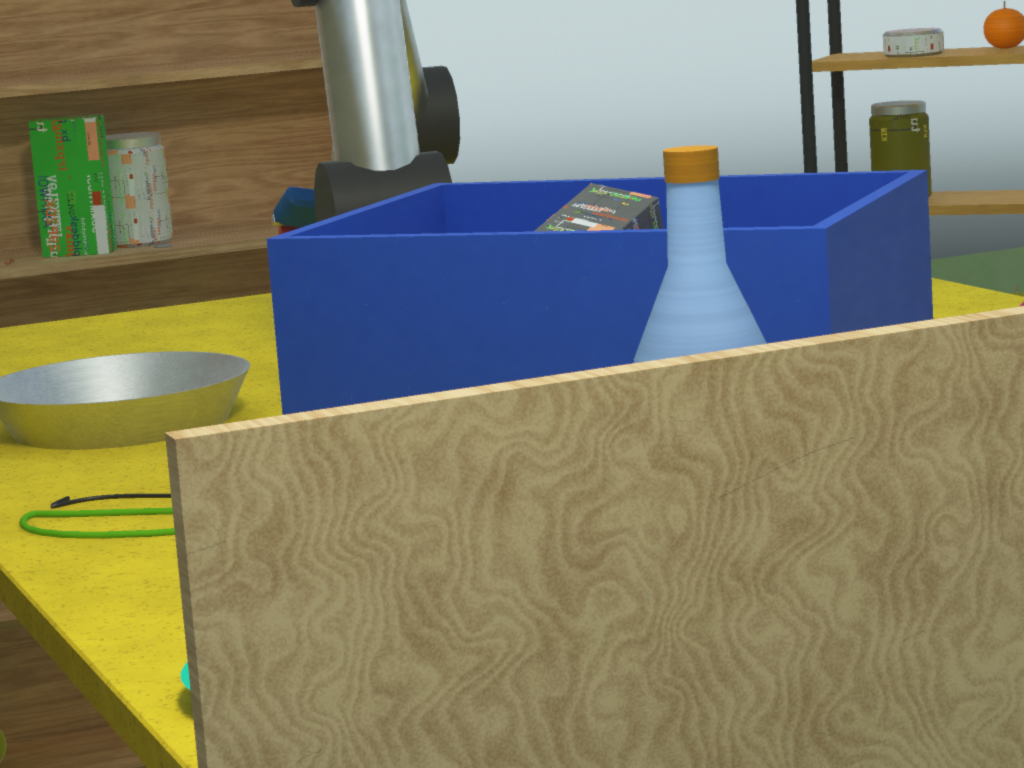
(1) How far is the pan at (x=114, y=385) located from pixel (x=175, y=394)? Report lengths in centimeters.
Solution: 22
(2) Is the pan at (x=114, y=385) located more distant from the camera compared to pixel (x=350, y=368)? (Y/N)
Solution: Y
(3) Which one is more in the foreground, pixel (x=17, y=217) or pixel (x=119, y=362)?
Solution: pixel (x=119, y=362)
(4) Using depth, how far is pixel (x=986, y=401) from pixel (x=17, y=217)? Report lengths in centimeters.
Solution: 219
